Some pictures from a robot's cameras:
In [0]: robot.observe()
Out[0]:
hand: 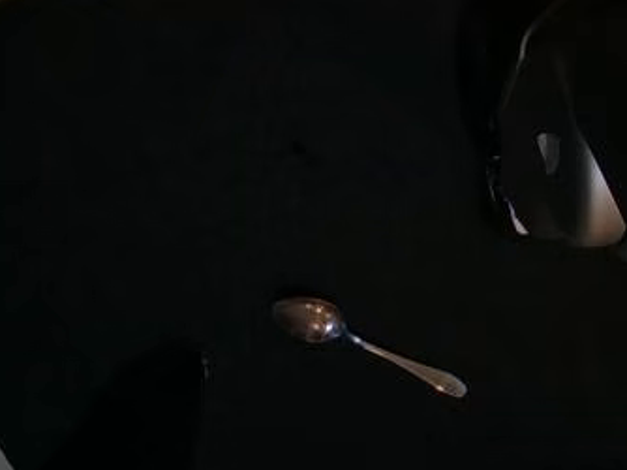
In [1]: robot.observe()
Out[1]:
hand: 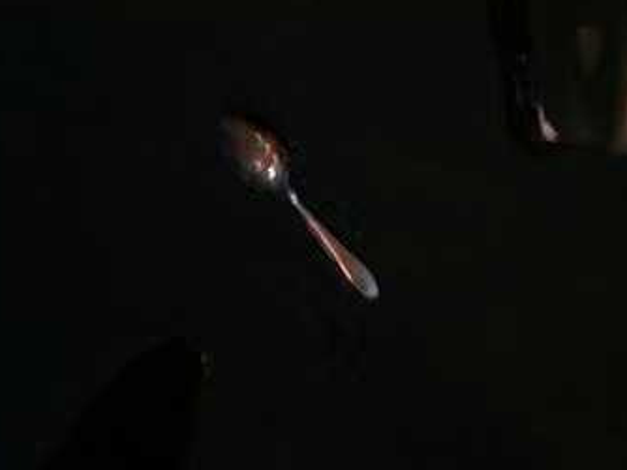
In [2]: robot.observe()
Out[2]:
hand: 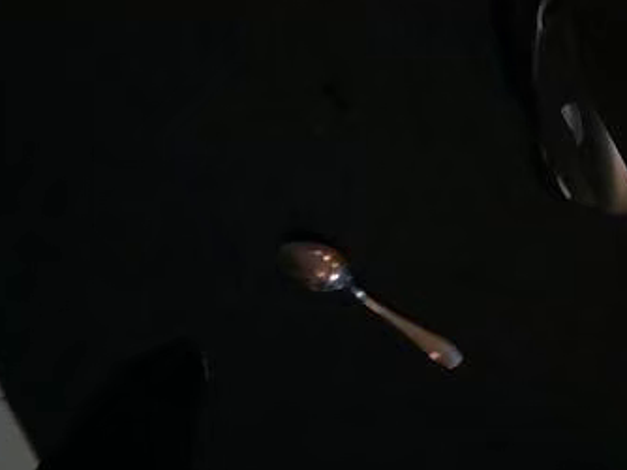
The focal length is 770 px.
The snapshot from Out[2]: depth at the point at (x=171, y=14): 454 millimetres.
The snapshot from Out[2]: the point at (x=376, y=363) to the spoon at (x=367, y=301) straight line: 46 millimetres.
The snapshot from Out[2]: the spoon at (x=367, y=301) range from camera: 502 millimetres.
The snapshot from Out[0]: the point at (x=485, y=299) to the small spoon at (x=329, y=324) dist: 102 millimetres.
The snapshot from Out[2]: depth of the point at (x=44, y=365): 538 millimetres.
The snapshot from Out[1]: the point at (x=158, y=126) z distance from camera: 463 millimetres.
